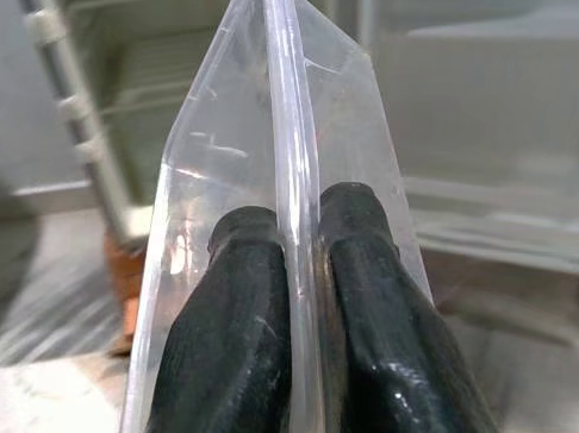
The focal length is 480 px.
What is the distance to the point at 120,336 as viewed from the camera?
989mm

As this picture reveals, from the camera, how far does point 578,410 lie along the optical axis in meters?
0.880

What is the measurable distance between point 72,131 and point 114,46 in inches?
11.58

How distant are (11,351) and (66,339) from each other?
11.3cm

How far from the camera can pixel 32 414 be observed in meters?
0.872

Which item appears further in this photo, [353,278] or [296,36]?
[296,36]

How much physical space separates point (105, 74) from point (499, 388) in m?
0.909

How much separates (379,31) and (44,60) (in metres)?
0.460

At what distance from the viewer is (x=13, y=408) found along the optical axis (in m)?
0.882

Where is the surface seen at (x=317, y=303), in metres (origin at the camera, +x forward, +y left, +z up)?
(0.074, -0.004, -0.013)

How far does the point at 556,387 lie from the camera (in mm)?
905

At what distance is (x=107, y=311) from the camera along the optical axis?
3.409 feet

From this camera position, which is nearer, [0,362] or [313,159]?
[313,159]

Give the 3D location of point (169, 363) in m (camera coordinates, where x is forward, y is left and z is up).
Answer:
(0.060, 0.015, -0.019)

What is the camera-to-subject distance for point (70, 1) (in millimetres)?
671

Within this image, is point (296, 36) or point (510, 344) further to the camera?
point (510, 344)

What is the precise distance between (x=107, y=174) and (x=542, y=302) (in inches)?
34.99

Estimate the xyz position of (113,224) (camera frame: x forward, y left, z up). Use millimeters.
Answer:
(841, 318, -14)

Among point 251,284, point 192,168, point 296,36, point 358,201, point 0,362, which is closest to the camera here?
point 251,284

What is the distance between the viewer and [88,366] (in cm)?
94.0

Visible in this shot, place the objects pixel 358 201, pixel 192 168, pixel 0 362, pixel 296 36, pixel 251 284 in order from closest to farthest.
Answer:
1. pixel 251 284
2. pixel 358 201
3. pixel 296 36
4. pixel 192 168
5. pixel 0 362

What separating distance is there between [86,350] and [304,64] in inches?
39.59

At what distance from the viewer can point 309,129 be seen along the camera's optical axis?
3.72 inches
